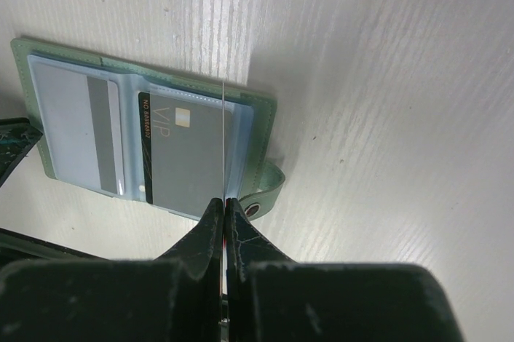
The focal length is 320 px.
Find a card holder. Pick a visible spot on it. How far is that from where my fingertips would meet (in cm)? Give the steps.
Where the fingertips would meet: pixel (224, 203), depth: about 15.0 cm
Card holder: pixel (123, 79), depth: about 18.0 cm
Ahead = object depth - fingertip depth = 18.0 - 15.0 = 3.0 cm
Right of the fingertips: about -5.8 cm
Down from the fingertips: about -6.8 cm
Straight-line distance = sqrt(ahead^2 + right^2 + down^2) = sqrt(3.0^2 + (-5.8)^2 + (-6.8)^2) = 9.4 cm
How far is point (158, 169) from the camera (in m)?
0.19
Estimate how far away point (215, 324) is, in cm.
6.2
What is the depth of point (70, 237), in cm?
29.7
